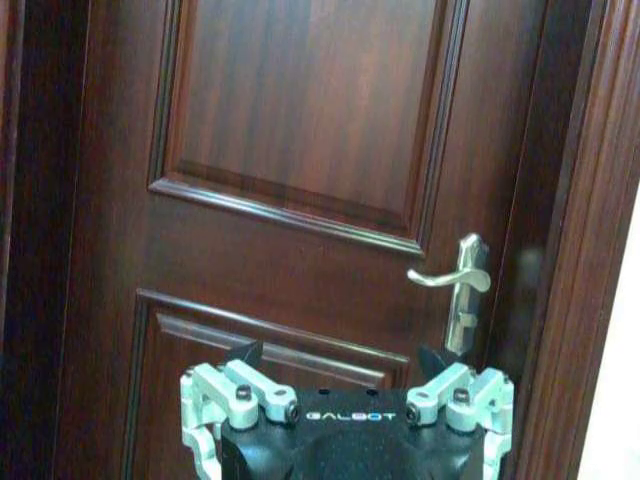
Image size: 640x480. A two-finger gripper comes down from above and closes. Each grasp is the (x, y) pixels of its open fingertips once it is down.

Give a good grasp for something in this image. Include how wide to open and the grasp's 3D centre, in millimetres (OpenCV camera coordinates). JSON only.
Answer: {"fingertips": [[441, 290], [443, 259]], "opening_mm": 35, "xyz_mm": [177, 34, 488]}

